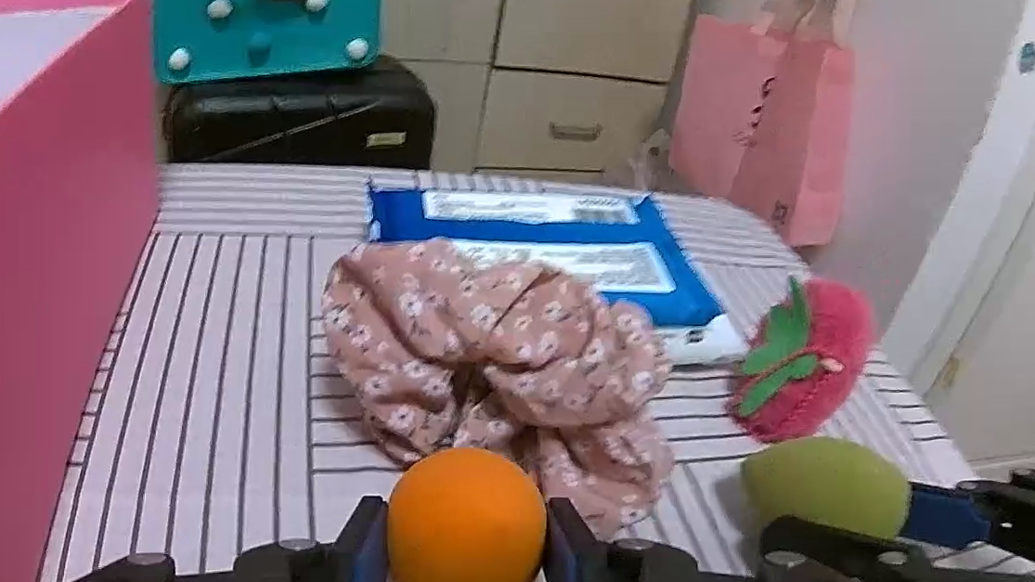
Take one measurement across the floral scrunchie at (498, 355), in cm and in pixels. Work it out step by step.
True span ~ 10.2 cm
Edge pixels: (322, 313), (658, 429)
Apparent span = sqrt((658 - 322)**2 + (429 - 313)**2) = 355 px
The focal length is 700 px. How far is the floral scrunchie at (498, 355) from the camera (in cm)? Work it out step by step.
Distance = focal length * true span / apparent span = 700 * 10.2 / 355 = 20.1 cm
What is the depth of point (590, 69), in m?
1.131
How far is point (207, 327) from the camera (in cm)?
25.2
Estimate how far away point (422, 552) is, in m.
0.124
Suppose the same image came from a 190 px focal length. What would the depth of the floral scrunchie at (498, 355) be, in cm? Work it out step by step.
Distance = focal length * true span / apparent span = 190 * 10.2 / 355 = 5.5 cm
